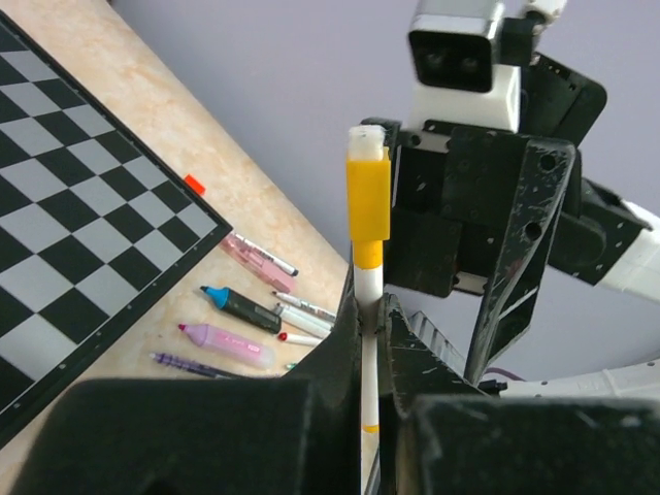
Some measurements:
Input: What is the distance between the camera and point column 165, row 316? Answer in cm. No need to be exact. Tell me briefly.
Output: Relative to the camera, point column 165, row 316 sits at a depth of 43 cm.
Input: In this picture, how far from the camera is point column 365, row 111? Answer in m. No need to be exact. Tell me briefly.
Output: Point column 365, row 111 sits 0.68 m from the camera.
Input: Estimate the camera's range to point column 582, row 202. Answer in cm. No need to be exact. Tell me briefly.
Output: The camera sees point column 582, row 202 at a depth of 28 cm.
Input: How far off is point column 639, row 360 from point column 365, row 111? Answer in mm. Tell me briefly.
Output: The distance of point column 365, row 111 from point column 639, row 360 is about 605 mm.
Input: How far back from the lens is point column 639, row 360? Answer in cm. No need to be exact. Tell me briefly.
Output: The distance from the camera to point column 639, row 360 is 69 cm.
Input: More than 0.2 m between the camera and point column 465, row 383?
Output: No.
